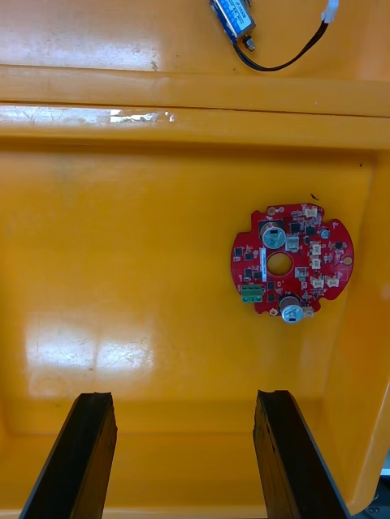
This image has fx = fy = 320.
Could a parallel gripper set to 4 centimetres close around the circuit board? no
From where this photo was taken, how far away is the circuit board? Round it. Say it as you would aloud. twenty-four centimetres
